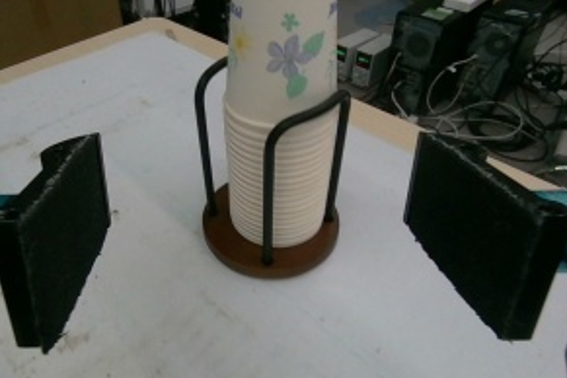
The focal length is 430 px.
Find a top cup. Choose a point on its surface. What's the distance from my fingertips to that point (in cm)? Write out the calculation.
Where the fingertips would meet: pixel (257, 207), depth ≈ 11.2 cm
Top cup: pixel (283, 4), depth ≈ 20.3 cm
Forward = object depth - fingertip depth = 20.3 - 11.2 = 9.1 cm
Right of the fingertips ≈ 2.0 cm
Down from the fingertips ≈ -9.2 cm
Total distance = √(forward² + right² + down²) = √(9.1² + 2.0² + (-9.2)²) = 13.1 cm
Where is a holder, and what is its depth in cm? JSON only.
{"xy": [262, 262], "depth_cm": 30.2}
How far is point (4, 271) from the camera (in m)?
0.072
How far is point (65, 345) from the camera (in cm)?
27.2
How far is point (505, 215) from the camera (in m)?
0.077
